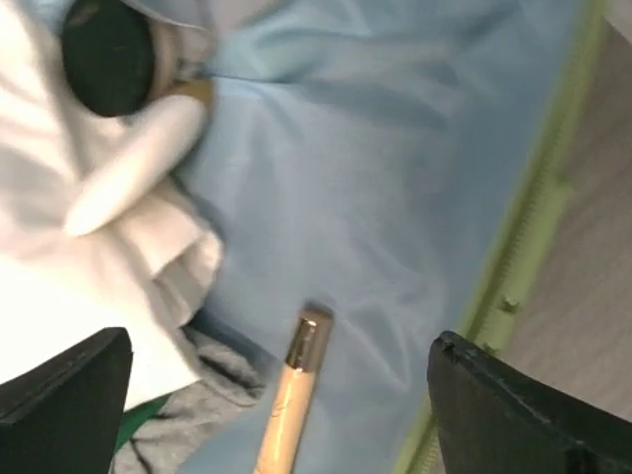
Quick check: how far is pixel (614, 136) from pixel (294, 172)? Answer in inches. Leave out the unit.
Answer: 5.7
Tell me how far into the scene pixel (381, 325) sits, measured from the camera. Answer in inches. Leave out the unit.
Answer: 12.2
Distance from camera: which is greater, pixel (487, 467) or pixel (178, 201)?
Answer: pixel (178, 201)
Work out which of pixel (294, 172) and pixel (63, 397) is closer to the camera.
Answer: pixel (63, 397)
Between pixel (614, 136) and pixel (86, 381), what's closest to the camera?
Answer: pixel (86, 381)
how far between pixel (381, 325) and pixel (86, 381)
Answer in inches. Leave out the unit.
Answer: 8.3
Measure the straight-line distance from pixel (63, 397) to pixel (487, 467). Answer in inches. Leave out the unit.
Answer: 3.0
